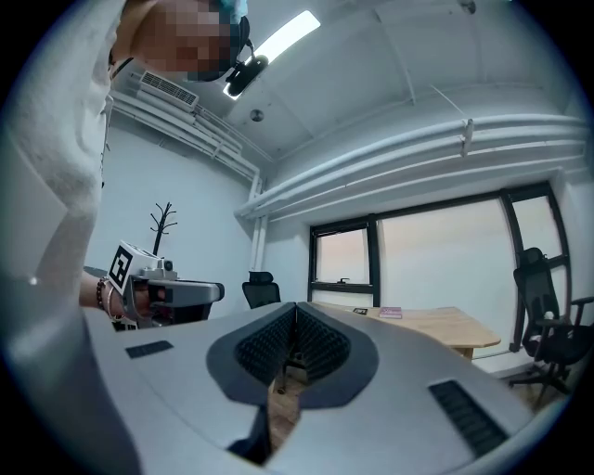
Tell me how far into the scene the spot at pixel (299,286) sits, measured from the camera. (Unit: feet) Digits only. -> 5.9
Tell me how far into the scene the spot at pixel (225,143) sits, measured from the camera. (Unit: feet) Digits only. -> 6.1
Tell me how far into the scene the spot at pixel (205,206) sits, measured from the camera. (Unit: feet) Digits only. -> 6.6
